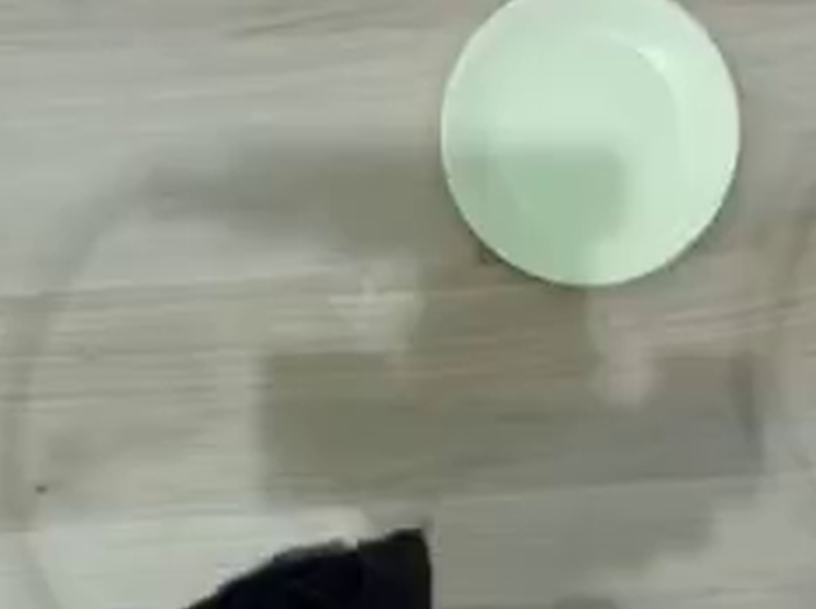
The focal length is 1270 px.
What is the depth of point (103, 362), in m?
0.497
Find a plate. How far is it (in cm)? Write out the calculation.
Pixel: (593, 92)
Opposite edges: (443, 133), (737, 133)
Span in pixels = 737 - 443 = 294 px
Actual span: about 11.3 cm
Distance from the camera = focal length * actual span / span in pixels = 1270 * 11.3 / 294 = 48.8 cm
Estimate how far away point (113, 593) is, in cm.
51.0
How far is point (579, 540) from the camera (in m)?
0.517
